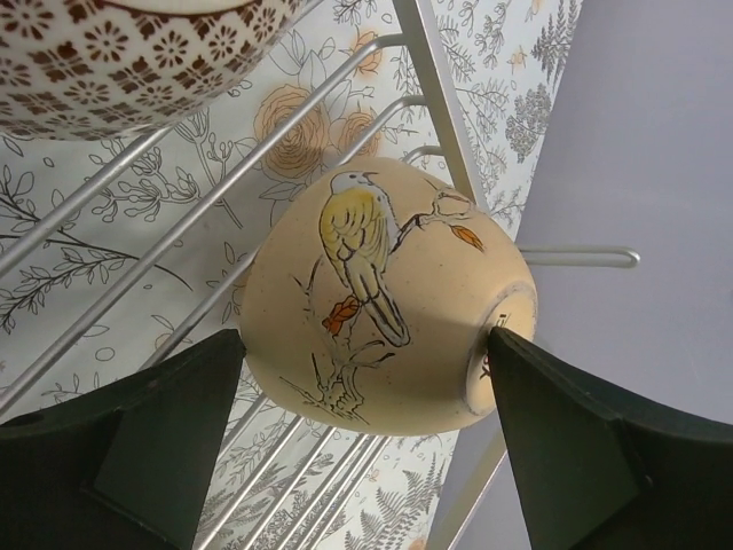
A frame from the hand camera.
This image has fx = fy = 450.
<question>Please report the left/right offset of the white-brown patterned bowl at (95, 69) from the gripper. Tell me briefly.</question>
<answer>For the white-brown patterned bowl at (95, 69): 41 mm to the left.</answer>
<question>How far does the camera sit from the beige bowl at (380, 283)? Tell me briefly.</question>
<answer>Its depth is about 132 mm.</answer>
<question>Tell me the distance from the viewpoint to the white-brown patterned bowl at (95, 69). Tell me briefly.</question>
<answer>70 mm or so.</answer>
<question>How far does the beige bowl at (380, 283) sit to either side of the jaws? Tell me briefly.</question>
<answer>Just about 5 mm to the right.</answer>
